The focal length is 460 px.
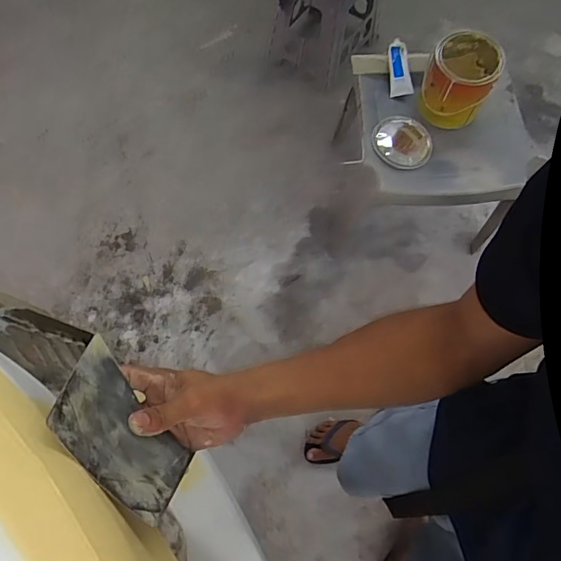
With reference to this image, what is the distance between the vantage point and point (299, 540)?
132.0 cm

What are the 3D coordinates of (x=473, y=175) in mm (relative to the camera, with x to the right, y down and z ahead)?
(482, -262, 1161)

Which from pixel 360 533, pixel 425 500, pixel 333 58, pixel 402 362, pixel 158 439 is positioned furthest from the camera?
pixel 333 58

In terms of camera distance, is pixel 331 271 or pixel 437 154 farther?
pixel 331 271

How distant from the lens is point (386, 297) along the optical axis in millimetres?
1561

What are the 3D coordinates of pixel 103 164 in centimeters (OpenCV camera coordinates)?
(-61.5, -40.2, 160.8)

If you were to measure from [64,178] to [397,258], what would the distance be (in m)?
1.172

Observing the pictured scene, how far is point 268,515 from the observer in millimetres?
1340

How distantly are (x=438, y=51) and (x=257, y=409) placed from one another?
96.4 centimetres

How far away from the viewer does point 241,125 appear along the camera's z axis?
161.2cm

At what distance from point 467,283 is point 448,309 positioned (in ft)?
3.946

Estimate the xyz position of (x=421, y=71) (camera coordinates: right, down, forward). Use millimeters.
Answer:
(370, -549, 1220)

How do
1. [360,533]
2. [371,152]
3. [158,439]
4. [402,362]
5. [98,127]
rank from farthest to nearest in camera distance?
1. [98,127]
2. [360,533]
3. [371,152]
4. [402,362]
5. [158,439]

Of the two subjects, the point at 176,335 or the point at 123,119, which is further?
the point at 123,119

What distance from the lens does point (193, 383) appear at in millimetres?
420

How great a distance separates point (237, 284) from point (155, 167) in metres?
0.518

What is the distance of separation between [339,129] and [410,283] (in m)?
0.579

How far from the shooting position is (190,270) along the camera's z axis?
152.9 cm

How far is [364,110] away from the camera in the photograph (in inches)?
46.20

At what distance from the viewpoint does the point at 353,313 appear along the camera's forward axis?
1.532 m

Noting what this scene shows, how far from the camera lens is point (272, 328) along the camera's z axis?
148.1cm

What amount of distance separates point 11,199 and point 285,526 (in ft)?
4.486

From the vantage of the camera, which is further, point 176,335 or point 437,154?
point 176,335
